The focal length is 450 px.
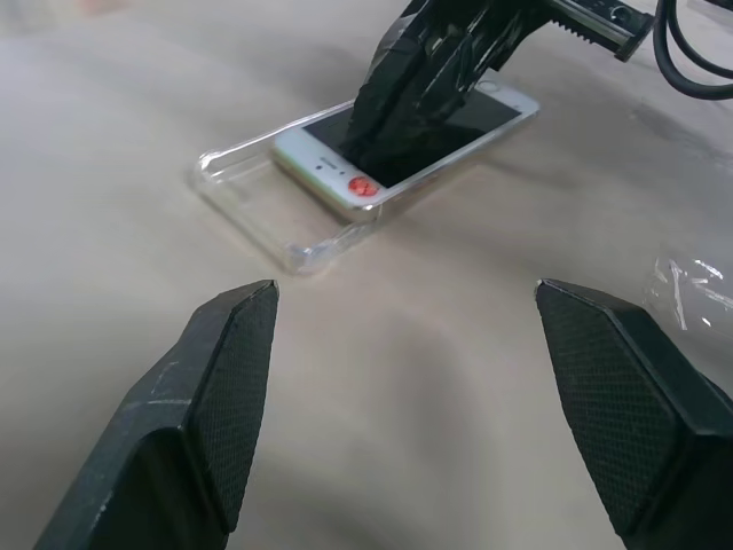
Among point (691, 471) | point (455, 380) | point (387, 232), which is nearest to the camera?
point (691, 471)

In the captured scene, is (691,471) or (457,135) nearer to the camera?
(691,471)

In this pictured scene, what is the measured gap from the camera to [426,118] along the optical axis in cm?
16.6

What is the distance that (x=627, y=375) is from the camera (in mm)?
67

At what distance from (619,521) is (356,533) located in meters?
0.052

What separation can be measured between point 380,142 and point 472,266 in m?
0.058

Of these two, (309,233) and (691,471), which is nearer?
(691,471)

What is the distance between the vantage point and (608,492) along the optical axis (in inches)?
2.83

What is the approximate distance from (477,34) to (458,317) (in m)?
0.099

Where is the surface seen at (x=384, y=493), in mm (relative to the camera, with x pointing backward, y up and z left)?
(-103, -50, -4)

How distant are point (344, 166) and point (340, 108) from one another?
0.040 meters

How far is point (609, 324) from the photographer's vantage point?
0.073 metres

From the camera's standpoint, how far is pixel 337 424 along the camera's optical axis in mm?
111

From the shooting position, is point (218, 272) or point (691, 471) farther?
point (218, 272)

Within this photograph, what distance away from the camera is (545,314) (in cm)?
10.0

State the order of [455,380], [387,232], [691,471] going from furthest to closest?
[387,232] > [455,380] > [691,471]

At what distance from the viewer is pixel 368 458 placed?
0.107 metres

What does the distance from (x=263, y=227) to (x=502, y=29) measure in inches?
4.34

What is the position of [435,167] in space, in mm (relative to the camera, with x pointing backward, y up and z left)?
(-178, 43, -27)

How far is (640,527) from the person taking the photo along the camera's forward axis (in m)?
0.065

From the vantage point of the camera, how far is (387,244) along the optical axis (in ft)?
0.523

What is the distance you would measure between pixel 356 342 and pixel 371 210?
52 millimetres

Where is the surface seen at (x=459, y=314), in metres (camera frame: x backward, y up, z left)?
(-0.145, -0.012, -0.030)
